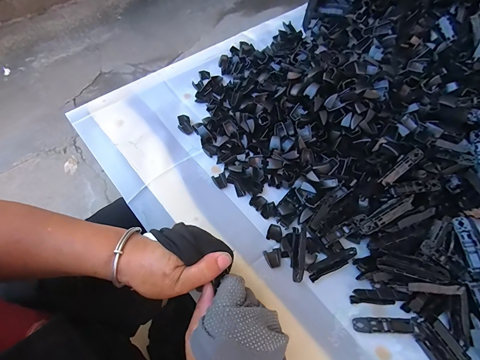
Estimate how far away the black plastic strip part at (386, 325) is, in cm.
29.3
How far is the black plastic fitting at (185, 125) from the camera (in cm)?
45.6
